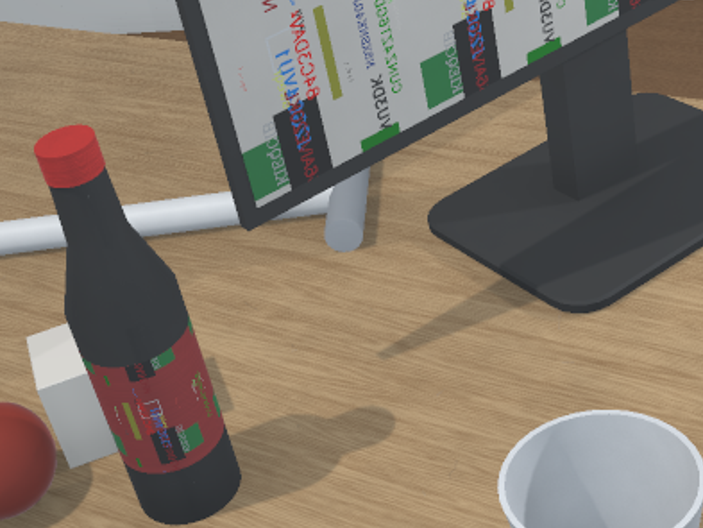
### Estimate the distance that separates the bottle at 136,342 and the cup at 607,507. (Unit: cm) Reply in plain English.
Between the bottle at 136,342 and the cup at 607,507, the distance is 24.5cm.

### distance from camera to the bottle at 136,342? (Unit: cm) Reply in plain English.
The picture puts the bottle at 136,342 at a depth of 67.5cm.

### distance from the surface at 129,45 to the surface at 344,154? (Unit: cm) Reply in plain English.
As the crow flies, the surface at 129,45 to the surface at 344,154 is 58.4cm.

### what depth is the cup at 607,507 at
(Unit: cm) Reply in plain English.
From the viewpoint of this photo, the cup at 607,507 is 65.5cm away.

